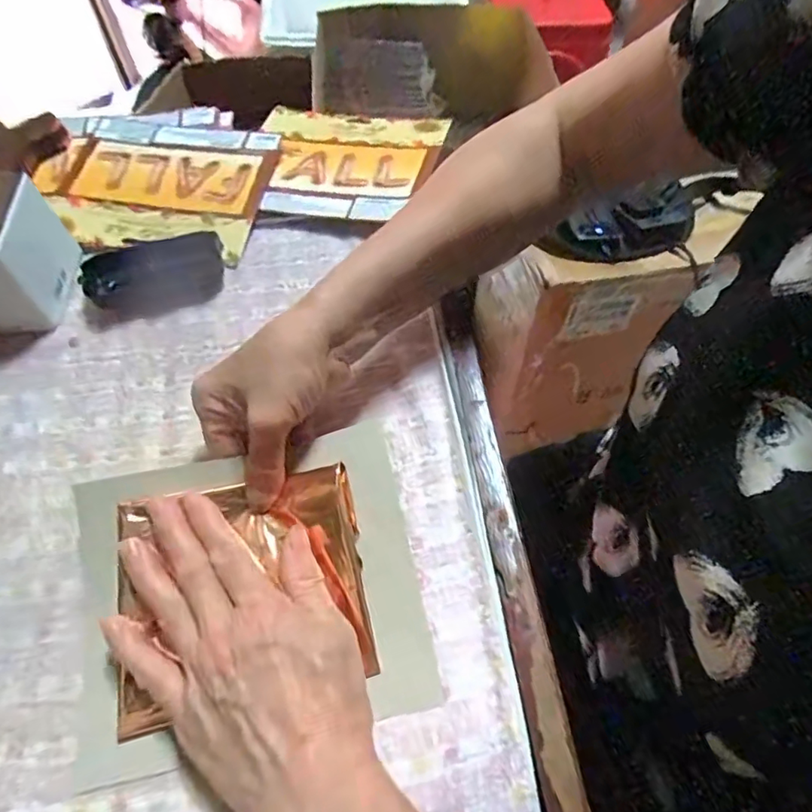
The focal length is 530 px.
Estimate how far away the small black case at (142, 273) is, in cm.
43.4
